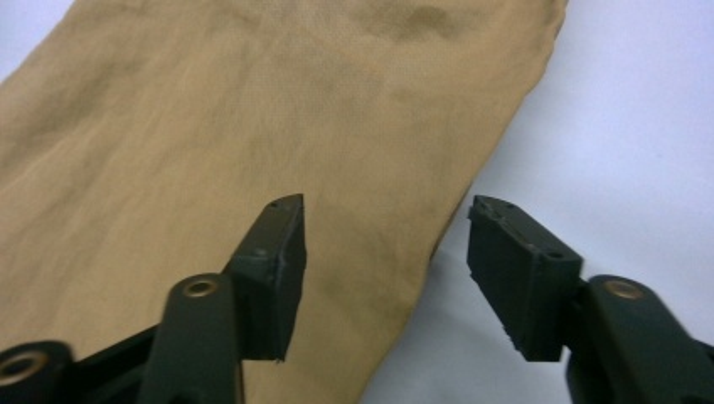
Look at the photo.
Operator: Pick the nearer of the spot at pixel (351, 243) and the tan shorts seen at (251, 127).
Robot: spot at pixel (351, 243)
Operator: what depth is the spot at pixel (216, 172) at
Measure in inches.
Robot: 5.2
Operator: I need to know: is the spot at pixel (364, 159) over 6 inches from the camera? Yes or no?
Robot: no
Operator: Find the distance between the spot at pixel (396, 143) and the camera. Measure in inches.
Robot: 5.1
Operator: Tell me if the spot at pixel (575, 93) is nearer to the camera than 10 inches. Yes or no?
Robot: yes
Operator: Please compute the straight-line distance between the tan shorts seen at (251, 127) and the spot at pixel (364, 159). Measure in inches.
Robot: 1.8
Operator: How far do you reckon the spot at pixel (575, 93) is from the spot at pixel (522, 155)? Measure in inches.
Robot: 1.4
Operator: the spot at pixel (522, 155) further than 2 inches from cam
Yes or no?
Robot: yes
